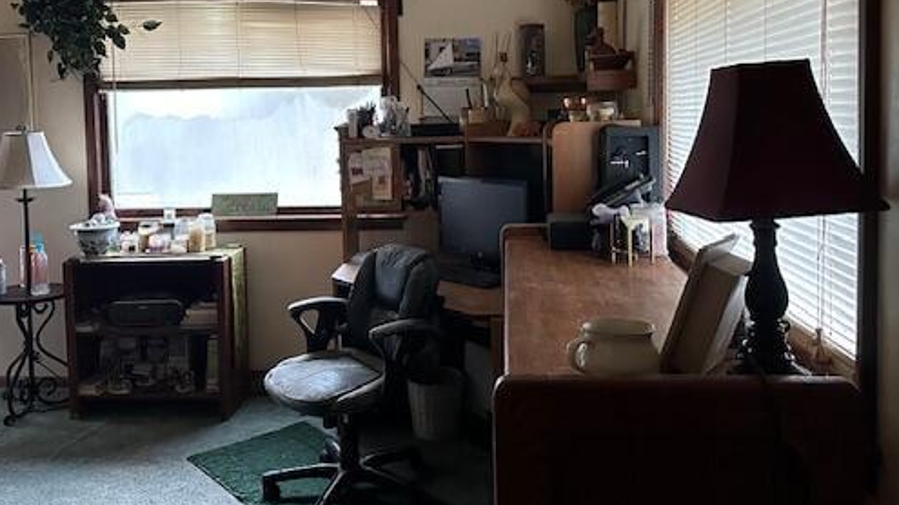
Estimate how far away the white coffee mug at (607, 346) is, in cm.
135.2
